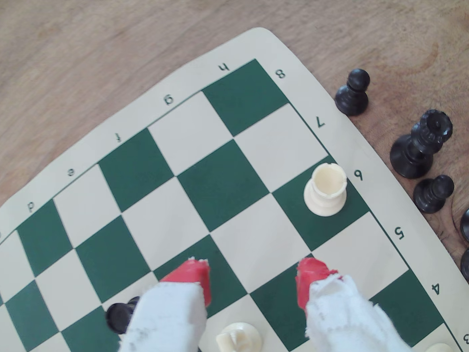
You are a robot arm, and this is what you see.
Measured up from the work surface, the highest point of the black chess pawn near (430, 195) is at 2.9 cm.
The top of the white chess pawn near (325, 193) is 3.4 cm above the work surface.
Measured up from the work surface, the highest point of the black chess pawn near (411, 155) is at 4.9 cm.
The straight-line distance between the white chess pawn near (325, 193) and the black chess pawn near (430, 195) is 5.8 cm.
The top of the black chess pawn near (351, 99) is 2.8 cm above the work surface.
